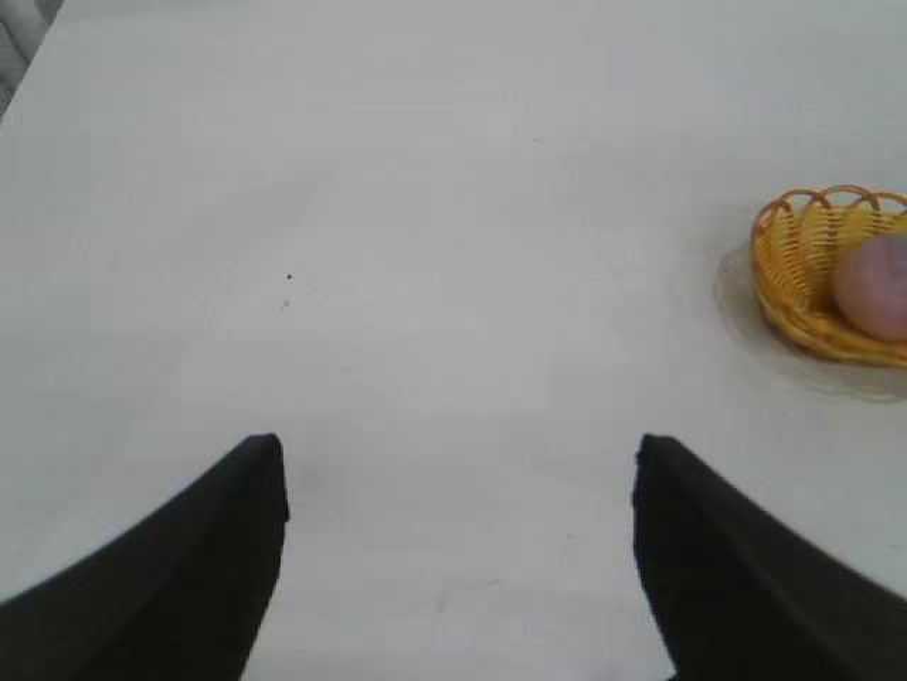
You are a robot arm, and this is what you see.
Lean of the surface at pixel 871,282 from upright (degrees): 34
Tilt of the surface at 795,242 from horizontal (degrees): 46
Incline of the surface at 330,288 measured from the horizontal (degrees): 0
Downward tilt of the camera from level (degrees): 56
